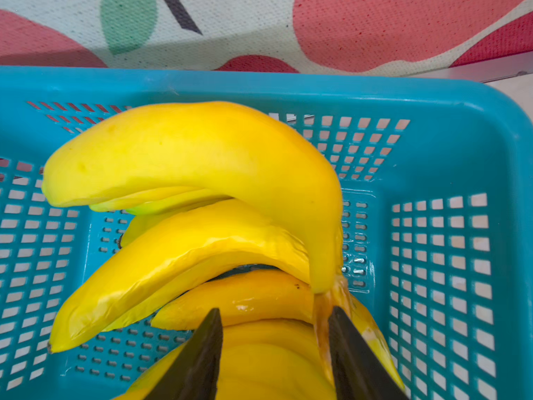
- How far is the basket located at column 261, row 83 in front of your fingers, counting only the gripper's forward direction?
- Roughly 0.072 m
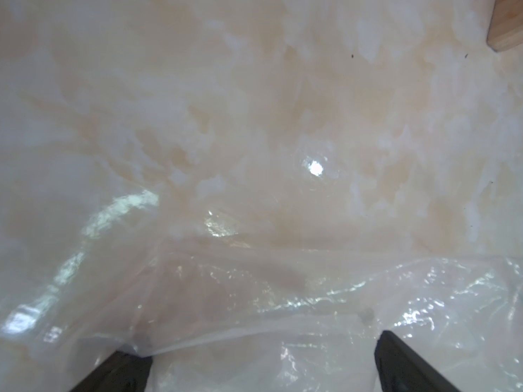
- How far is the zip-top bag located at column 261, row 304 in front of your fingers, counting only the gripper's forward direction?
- Roughly 0.019 m
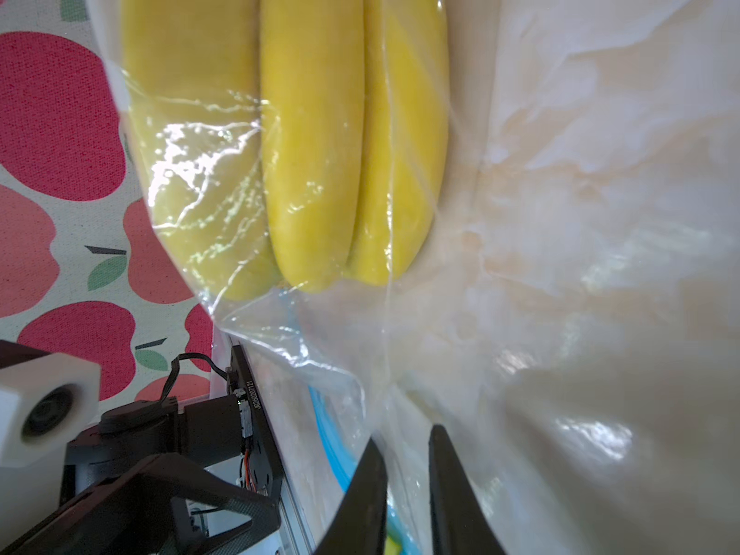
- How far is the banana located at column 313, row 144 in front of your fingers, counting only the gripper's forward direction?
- Roughly 0.034 m
